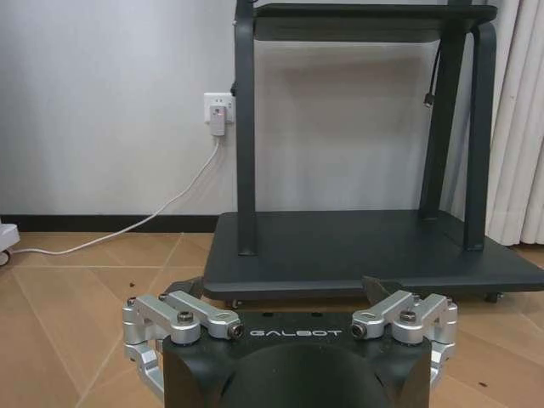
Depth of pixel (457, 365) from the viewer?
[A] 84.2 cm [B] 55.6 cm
B
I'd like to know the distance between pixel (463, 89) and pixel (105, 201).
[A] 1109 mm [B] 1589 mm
A
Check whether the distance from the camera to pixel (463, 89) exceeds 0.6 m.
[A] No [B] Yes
B
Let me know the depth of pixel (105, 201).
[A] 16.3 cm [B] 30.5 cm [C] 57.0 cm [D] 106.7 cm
D
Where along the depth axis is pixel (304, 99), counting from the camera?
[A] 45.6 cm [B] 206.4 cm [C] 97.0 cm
C
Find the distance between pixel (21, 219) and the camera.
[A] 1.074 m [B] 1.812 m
A
